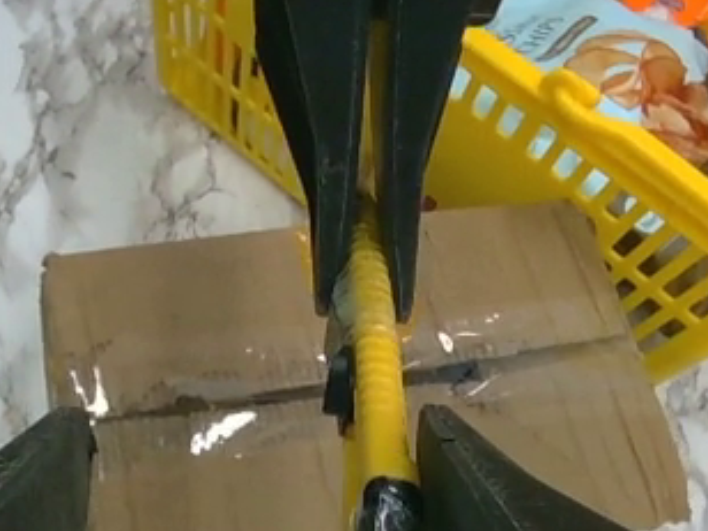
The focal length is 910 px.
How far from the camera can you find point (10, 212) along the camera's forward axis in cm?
57.4

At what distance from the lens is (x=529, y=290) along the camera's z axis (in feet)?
1.344

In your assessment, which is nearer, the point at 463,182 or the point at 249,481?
the point at 249,481

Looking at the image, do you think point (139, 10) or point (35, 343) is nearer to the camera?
point (35, 343)

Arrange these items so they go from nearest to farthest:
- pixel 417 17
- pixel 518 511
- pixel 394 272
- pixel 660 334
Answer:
pixel 518 511 → pixel 417 17 → pixel 394 272 → pixel 660 334

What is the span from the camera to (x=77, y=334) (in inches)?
13.48

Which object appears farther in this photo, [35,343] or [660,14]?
[660,14]

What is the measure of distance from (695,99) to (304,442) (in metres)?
0.314

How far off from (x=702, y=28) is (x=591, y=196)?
0.704 feet

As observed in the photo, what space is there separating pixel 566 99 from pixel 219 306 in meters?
0.169

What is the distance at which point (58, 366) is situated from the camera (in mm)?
335

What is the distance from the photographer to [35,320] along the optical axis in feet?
1.765

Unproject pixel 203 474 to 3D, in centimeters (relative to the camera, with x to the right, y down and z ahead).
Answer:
(-5.6, 7.8, 33.0)

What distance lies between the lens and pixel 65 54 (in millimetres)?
655

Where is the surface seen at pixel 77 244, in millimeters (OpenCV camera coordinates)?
(-179, -13, 573)

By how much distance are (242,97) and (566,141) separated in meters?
0.249

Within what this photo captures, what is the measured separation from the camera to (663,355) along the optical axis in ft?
1.551

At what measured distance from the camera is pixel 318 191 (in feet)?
0.634

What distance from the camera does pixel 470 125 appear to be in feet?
1.502

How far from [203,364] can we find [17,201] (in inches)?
11.49

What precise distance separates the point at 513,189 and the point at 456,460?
14.26 inches

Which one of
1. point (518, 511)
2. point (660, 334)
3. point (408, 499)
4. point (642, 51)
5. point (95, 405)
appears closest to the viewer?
point (518, 511)

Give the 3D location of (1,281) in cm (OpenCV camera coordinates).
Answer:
(-21.9, 1.0, 54.6)
